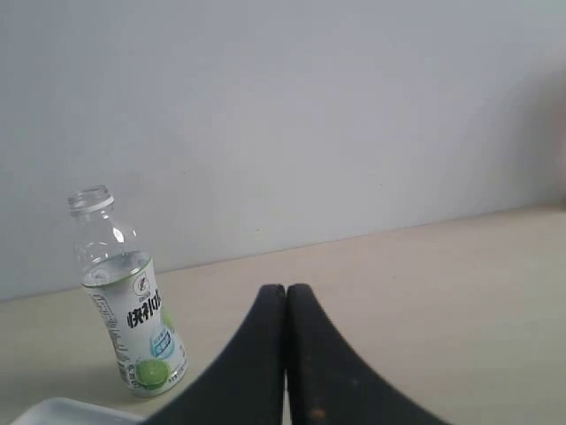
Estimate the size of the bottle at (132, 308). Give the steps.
True size: about 22.5 cm
Edge pixels: (83, 190), (166, 389)
Size in the image = sqrt((166 - 83)^2 + (389 - 190)^2) = 216 px
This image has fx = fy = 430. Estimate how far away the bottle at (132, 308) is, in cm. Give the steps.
Distance = focal length * true size / size in the image = 430 * 22.5 / 216 = 44.8 cm
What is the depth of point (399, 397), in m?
0.065
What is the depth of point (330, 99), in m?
0.657
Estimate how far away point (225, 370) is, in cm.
7.2
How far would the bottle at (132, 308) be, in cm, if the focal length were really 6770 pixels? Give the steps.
Distance = focal length * true size / size in the image = 6770 * 22.5 / 216 = 705.2 cm
